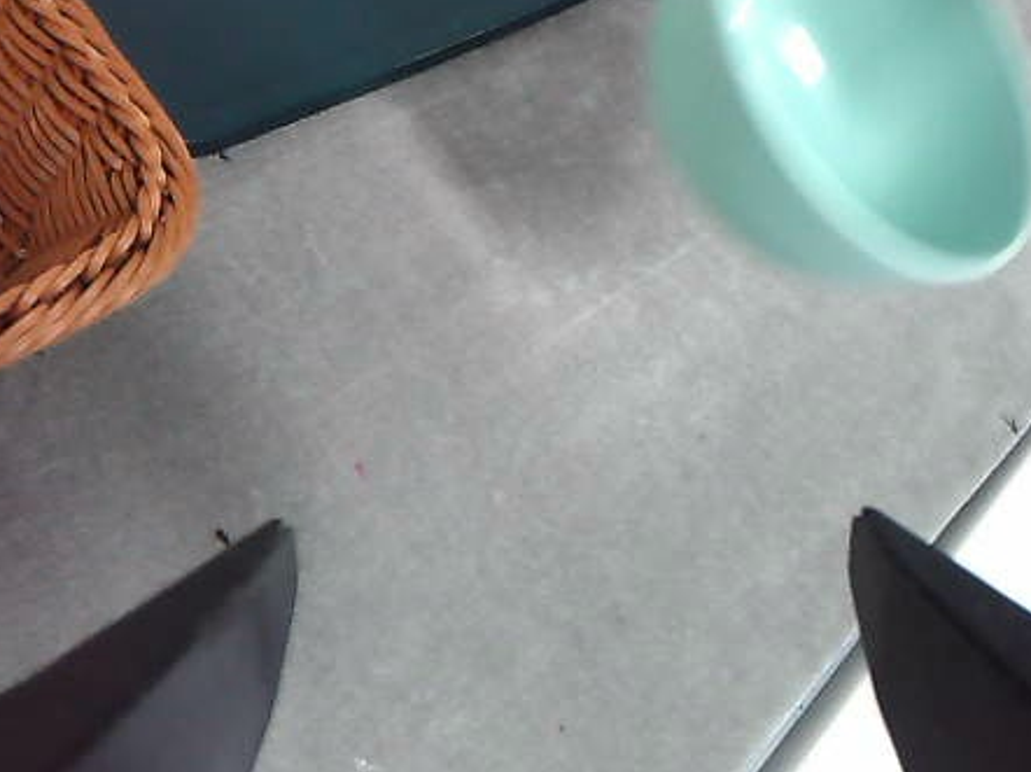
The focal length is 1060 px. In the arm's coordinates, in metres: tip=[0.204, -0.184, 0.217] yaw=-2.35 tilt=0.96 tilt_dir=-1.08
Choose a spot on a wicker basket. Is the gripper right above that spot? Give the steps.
Wicker basket: at (43, 194)
Going straight down, the gripper lands at: (298, 764)
Offset right in the image ≈ -0.092 m
Offset up in the image ≈ 0.133 m
Image right, in the arm's axes = (cos(yaw), sin(yaw)) = (cos(-2.35), sin(-2.35)) = (-0.703, -0.711)
Image up, in the arm's axes = (-sin(yaw), cos(yaw)) = (0.711, -0.703)
Move = offset right × image right + offset up × image up = -0.092 × (-0.703, -0.711) + 0.133 × (0.711, -0.703) = (0.159, -0.028) m
New position = tip + move = (0.204, -0.184) + (0.159, -0.028) = (0.363, -0.212) m
Length of the move = √(0.159² + (-0.028)²) = 0.161 m
Lined up (within 0.02 m)? 0.161 ≥ 0.02, so no
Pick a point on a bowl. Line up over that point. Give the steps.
Bowl: at (843, 85)
Going straight down, the gripper lands at: (298, 764)
Offset right in the image ≈ 0.127 m
Offset up in the image ≈ 0.189 m
Image right, in the arm's axes = (cos(yaw), sin(yaw)) = (cos(-2.35), sin(-2.35)) = (-0.703, -0.711)
Image up, in the arm's axes = (-sin(yaw), cos(yaw)) = (0.711, -0.703)
Move = offset right × image right + offset up × image up = 0.127 × (-0.703, -0.711) + 0.189 × (0.711, -0.703) = (0.045, -0.223) m
New position = tip + move = (0.204, -0.184) + (0.045, -0.223) = (0.249, -0.407) m
Length of the move = √(0.045² + (-0.223)²) = 0.227 m
Already lined up (within 0.02 m)? 0.227 ≥ 0.02, so no
